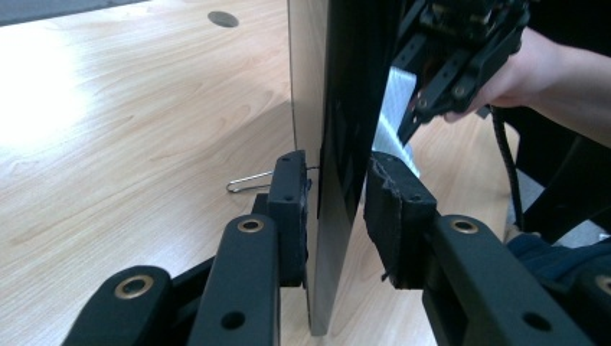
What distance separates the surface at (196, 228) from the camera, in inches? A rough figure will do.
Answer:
11 inches
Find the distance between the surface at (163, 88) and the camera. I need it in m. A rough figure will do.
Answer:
0.36 metres
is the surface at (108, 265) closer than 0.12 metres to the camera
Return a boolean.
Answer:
false
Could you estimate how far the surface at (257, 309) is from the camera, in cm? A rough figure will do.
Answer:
5 centimetres
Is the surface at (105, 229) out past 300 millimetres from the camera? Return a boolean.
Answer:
false
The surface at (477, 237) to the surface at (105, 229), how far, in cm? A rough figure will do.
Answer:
27 centimetres
